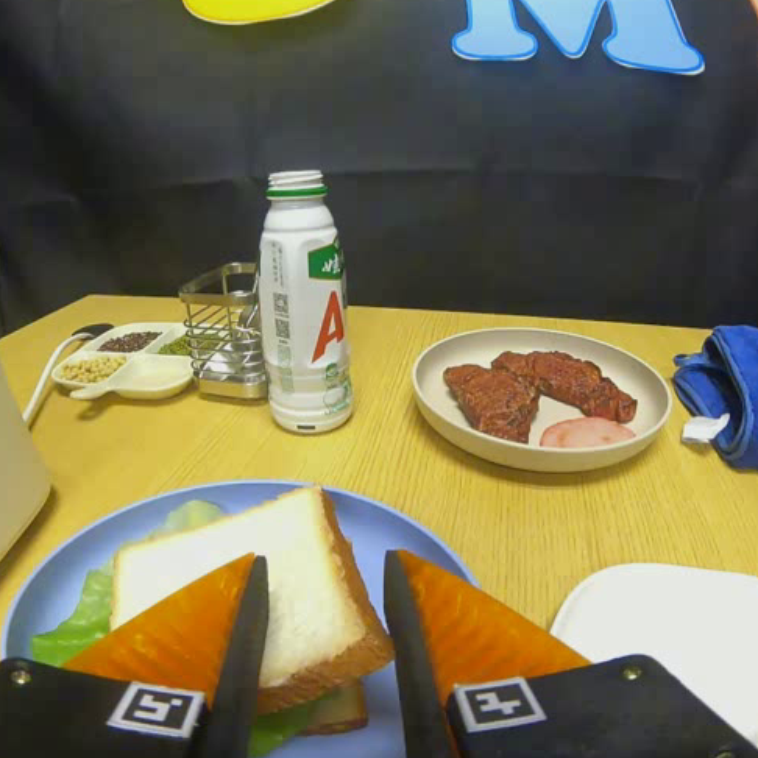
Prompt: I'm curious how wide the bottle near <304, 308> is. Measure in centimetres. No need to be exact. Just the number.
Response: 6

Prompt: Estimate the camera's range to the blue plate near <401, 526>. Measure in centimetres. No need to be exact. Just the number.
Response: 24

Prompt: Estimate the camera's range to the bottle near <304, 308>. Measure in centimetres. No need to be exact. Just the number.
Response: 34

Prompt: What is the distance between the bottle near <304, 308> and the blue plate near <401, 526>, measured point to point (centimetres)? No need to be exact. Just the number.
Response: 18

